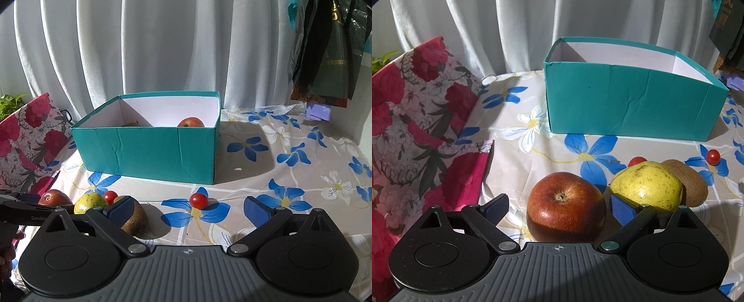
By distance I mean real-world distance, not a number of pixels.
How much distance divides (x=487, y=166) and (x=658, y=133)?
0.253m

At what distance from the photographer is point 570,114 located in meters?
0.231

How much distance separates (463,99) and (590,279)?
360mm

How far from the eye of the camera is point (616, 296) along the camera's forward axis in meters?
0.036

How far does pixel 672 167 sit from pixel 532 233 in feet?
0.523

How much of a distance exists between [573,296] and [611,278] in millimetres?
14

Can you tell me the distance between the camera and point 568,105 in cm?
22.1

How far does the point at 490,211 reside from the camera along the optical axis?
101 millimetres

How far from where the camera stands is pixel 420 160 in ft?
0.670

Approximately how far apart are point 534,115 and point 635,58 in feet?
0.893

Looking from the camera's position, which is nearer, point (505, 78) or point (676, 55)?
point (676, 55)

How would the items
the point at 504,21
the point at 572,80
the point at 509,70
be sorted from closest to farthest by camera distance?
the point at 572,80
the point at 504,21
the point at 509,70

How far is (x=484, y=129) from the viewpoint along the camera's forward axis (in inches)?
10.96

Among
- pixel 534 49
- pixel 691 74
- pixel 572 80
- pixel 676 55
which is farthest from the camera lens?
pixel 534 49

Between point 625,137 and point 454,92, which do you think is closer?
point 625,137

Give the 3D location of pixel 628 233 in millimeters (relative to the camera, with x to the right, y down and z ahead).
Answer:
(31, 36, 68)

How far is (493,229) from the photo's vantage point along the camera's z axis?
0.071m

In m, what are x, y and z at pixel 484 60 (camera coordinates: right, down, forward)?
(-0.208, -0.263, 0.413)

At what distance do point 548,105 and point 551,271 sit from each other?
0.206m

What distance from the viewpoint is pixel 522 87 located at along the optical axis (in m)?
0.380

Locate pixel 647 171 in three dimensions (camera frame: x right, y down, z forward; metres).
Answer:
(0.078, 0.016, 0.138)

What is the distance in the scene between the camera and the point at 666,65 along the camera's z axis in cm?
32.0
